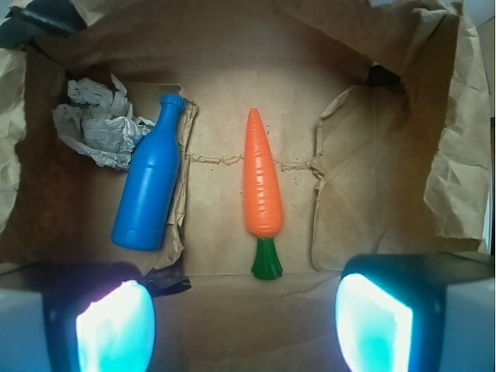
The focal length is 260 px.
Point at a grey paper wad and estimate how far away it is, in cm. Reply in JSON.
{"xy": [101, 123], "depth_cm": 16.5}
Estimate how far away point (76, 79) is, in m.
0.180
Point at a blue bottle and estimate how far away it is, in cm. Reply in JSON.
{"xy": [149, 179], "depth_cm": 17.3}
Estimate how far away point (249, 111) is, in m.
0.201
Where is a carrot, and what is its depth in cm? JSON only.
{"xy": [262, 176], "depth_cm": 19.2}
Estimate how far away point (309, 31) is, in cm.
18.9
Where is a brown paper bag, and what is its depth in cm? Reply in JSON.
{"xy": [457, 155], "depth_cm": 10.7}
